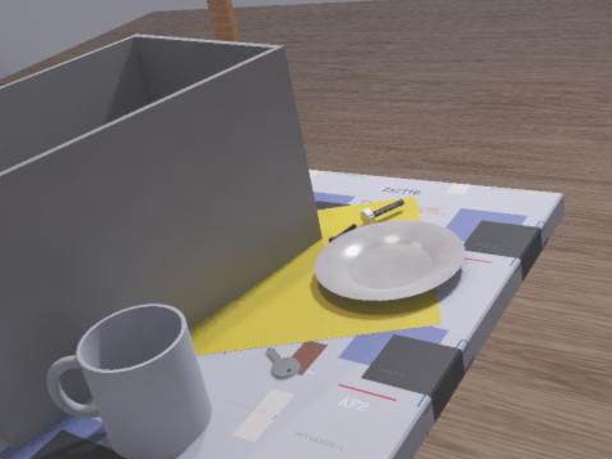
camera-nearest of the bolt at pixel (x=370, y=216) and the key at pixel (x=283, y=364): key
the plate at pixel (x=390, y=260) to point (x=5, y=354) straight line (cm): 37
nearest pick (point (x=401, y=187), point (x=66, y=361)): point (x=66, y=361)
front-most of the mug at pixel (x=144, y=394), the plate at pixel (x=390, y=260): mug
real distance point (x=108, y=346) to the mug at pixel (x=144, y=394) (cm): 8
